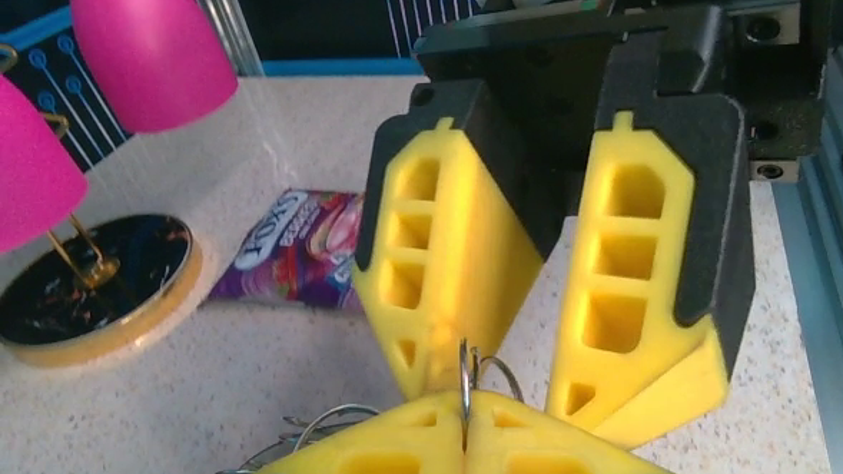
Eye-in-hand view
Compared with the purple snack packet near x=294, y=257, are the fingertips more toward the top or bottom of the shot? Bottom
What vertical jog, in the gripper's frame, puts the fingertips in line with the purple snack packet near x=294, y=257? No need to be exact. Down by 14 cm
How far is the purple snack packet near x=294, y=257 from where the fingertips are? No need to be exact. About 34 cm
